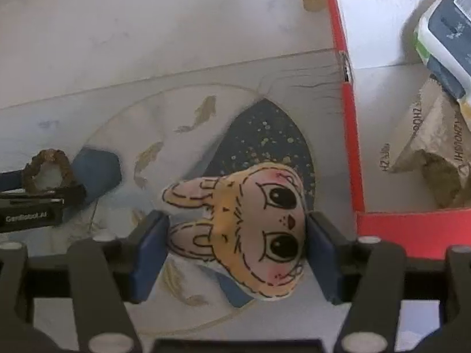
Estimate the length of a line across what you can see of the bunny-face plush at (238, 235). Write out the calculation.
Physical span ~ 3.9 cm
Edge pixels: (230, 175), (246, 292)
Span in the image = sqrt((246 - 230)**2 + (292 - 175)**2) = 118 px
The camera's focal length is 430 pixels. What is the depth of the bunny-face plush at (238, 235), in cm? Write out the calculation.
Depth = focal length * physical span / span in the image = 430 * 3.9 / 118 = 14.2 cm
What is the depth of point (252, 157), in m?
0.366
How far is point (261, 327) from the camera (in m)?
0.272
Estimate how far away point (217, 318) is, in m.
0.283
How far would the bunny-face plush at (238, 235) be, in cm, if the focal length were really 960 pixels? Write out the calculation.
Depth = focal length * physical span / span in the image = 960 * 3.9 / 118 = 31.7 cm
